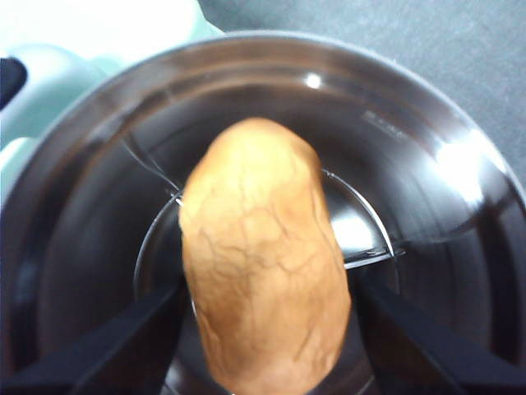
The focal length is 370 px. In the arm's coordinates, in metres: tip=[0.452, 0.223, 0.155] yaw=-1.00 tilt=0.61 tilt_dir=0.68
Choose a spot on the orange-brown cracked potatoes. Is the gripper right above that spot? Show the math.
Orange-brown cracked potatoes: at (259, 239)
Spot straight below the gripper: (272, 285)
Gap right in the picture ≈ -0.002 m
Gap up in the picture ≈ 0.012 m
Picture right, in the arm's axes = (cos(yaw), sin(yaw)) = (cos(-1.00), sin(-1.00)) = (0.540, -0.841)
Picture up, in the arm's axes = (-sin(yaw), cos(yaw)) = (0.841, 0.540)
Move = gap right × picture right + gap up × picture up = -0.002 × (0.540, -0.841) + 0.012 × (0.841, 0.540) = (0.009, 0.008) m
Target = tip + move = (0.452, 0.223) + (0.009, 0.008) = (0.461, 0.231) m
Length of the move = √(0.009² + 0.008²) = 0.012 m
Lined up (within 0.02 m)? 0.012 < 0.02, so yes
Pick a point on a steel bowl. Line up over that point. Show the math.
Steel bowl: at (427, 206)
Spot straight below the gripper: (272, 285)
Gap right in the picture ≈ 0.052 m
Gap up in the picture ≈ 0.026 m
Picture right, in the arm's axes = (cos(yaw), sin(yaw)) = (cos(-1.00), sin(-1.00)) = (0.540, -0.841)
Picture up, in the arm's axes = (-sin(yaw), cos(yaw)) = (0.841, 0.540)
Move = gap right × picture right + gap up × picture up = 0.052 × (0.540, -0.841) + 0.026 × (0.841, 0.540) = (0.050, -0.030) m
Target = tip + move = (0.452, 0.223) + (0.050, -0.030) = (0.502, 0.193) m
Length of the move = √(0.050² + (-0.030)²) = 0.058 m
Lined up before moving (within 0.02 m)? 0.058 ≥ 0.02, so no
